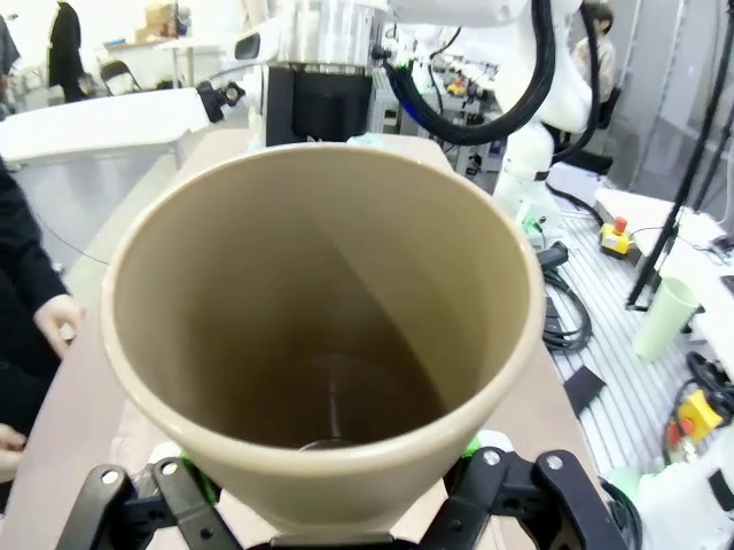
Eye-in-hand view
Say whether point [645, 111] is located less than 190cm from the camera that shot this.

no

From the camera, how far is point [668, 458]?

around 45.2cm

If I drew a straight line from point [690, 237] to point [645, 111], how long would it be?

around 284.6cm

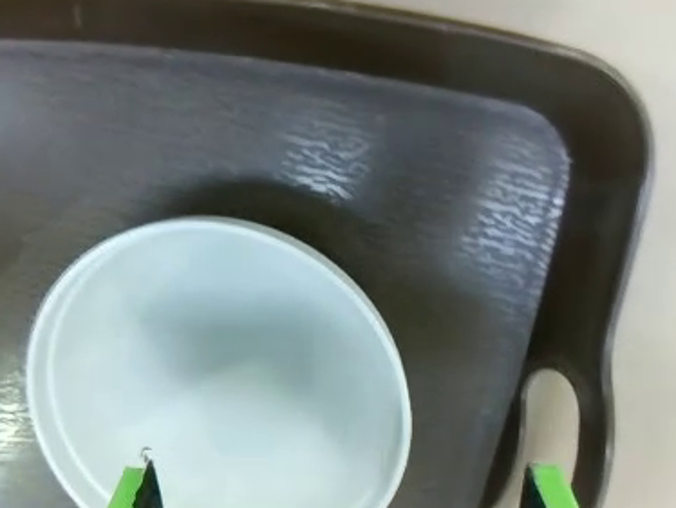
Say whether the white bowl at [219, 393] is located less than 9cm from the camera that shot this.

no

From the camera, how far is point [577, 11]?

around 19.8cm

If I drew a straight line from point [577, 11] to the white bowl at [219, 393], how long would it be?

around 18.0cm

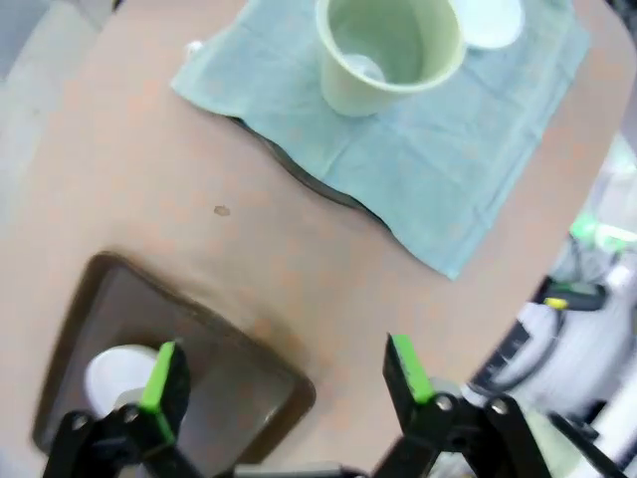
Say whether point [109, 290] is located less than 70cm from the camera that shot this.

yes

From the camera, how far is the green tumbler at [387, 50]?

around 29.8cm

If I drew a straight line from point [339, 405] to the tray at [249, 367], how long would it be?

around 11.8cm

